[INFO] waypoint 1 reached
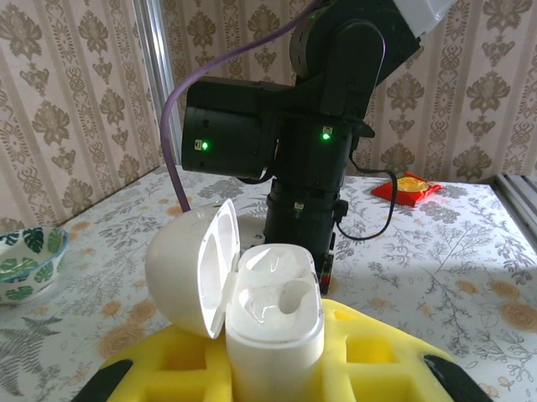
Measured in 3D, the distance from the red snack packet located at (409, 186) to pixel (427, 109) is 17.2 centimetres.
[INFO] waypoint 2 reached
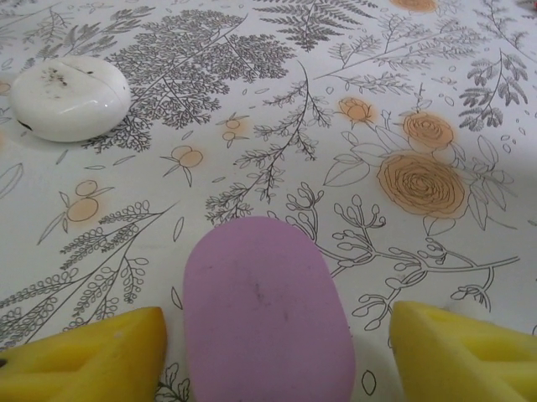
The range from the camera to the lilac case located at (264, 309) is 8.1 centimetres.
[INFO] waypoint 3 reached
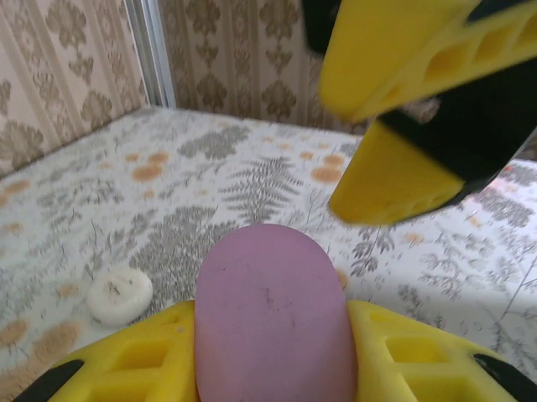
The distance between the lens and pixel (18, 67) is 43.5 centimetres.
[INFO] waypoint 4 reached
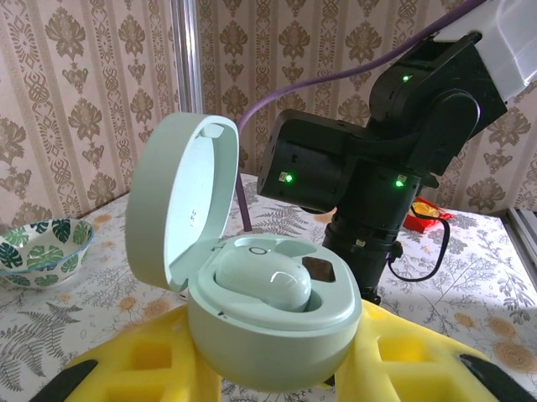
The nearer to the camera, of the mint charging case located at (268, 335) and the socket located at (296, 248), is the mint charging case.
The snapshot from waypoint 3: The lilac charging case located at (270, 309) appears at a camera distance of 8.1 centimetres.
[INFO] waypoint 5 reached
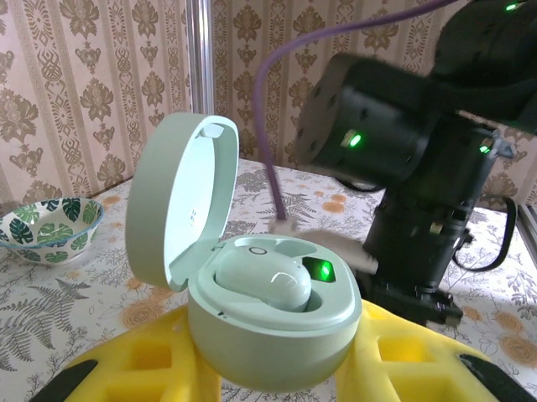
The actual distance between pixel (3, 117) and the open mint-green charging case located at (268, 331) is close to 54.6 centimetres.
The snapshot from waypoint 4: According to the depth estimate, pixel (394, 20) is 59.6 centimetres from the camera.
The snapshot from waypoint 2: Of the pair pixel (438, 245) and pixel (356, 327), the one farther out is pixel (438, 245).
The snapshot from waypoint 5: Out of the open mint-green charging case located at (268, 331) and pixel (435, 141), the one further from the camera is pixel (435, 141).
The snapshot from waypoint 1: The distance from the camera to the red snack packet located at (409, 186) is 57.2 centimetres.
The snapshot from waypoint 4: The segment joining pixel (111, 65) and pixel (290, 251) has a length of 64.1 centimetres.
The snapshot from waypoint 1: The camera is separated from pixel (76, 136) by 58.3 centimetres.
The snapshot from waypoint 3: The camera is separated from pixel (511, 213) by 35.8 centimetres.
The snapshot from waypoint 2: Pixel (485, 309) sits 11.1 centimetres from the camera.
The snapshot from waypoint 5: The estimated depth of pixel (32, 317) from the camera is 34.3 centimetres.
